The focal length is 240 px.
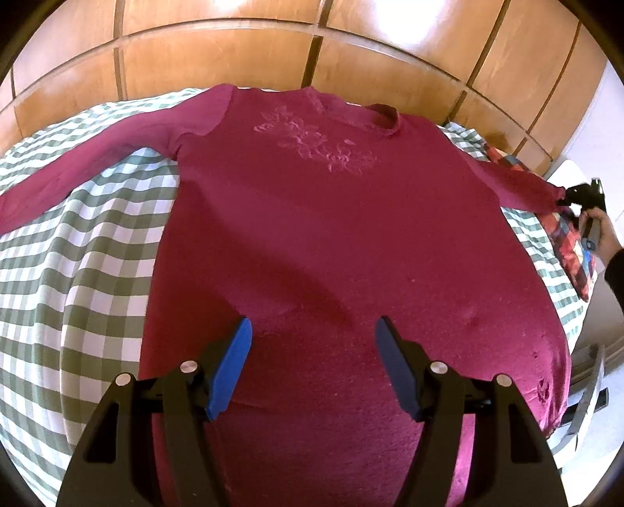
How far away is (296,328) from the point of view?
0.416 ft

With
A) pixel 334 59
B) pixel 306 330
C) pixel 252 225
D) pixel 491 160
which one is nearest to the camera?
pixel 306 330

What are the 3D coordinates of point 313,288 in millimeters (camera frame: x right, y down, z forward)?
(2, 15, 140)

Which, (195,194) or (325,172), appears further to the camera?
(325,172)

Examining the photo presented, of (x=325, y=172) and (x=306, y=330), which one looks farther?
(x=325, y=172)

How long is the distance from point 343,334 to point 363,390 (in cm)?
3.4

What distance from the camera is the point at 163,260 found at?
0.422 feet

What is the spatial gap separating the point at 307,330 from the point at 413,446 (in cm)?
9.7

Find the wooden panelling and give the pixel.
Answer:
[390,51]

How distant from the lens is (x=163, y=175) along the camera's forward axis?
18.1 centimetres

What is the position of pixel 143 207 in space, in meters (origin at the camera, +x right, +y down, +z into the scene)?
(-0.137, -0.045, 0.159)

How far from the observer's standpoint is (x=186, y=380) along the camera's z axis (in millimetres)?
66

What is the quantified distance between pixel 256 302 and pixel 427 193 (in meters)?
0.201

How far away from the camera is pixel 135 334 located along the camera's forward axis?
0.366 feet

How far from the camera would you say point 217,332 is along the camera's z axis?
0.116 meters

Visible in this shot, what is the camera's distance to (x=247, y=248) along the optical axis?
14.4 centimetres

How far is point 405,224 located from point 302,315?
12.0 cm

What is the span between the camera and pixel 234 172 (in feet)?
0.577
